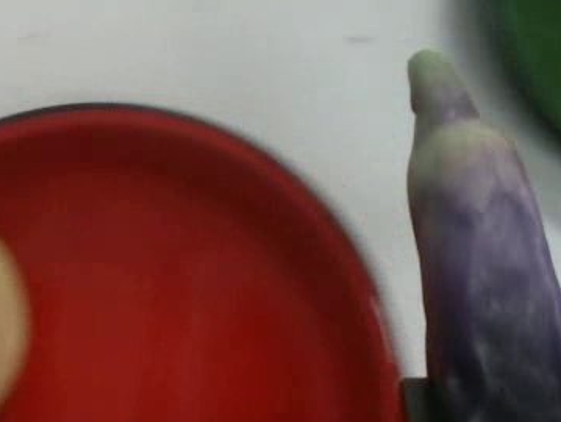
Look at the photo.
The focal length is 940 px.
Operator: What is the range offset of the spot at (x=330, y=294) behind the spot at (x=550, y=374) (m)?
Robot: 0.211
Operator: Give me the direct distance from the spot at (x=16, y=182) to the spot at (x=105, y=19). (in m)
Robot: 0.083
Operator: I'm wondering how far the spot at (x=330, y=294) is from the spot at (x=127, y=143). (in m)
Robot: 0.097
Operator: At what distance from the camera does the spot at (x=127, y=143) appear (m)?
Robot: 0.368
